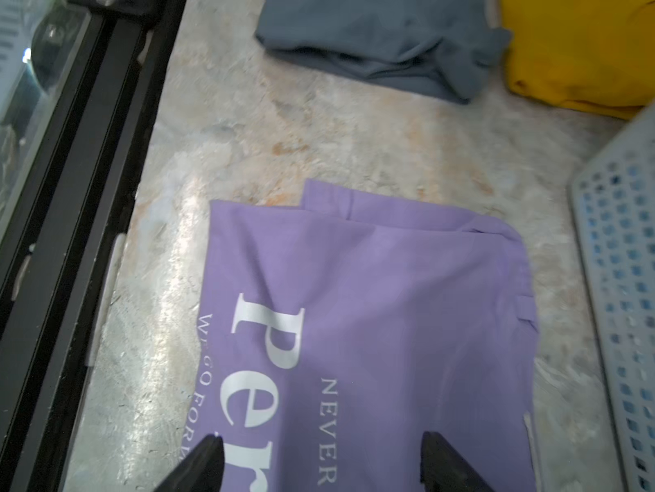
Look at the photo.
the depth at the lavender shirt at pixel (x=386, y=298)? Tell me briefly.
Depth: 19.3 cm.
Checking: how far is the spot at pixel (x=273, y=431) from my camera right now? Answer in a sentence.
I'd estimate 16.4 cm.
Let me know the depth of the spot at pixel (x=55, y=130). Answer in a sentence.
I'd say 17.6 cm.
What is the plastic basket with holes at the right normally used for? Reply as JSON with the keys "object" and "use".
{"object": "plastic basket", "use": "holding and carrying items such as laundry"}
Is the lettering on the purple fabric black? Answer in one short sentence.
No, the lettering is white.
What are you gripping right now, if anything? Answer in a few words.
Nothing, the fingers are apart
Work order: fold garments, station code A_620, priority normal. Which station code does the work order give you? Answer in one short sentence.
The station code is A_620.
